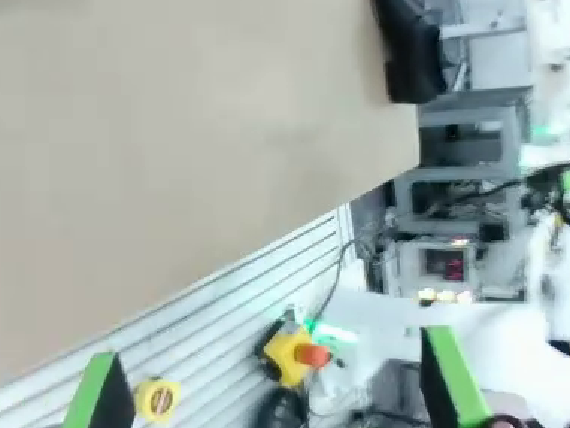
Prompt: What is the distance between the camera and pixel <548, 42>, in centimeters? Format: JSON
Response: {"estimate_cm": 225.4}

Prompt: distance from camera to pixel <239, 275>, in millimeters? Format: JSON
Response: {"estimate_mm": 829}

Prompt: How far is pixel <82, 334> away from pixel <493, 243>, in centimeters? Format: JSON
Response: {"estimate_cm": 266.0}

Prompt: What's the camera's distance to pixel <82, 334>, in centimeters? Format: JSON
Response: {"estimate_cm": 45.4}

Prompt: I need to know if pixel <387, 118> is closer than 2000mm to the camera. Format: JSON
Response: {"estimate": true}

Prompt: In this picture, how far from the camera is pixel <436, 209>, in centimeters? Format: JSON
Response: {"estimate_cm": 300.5}

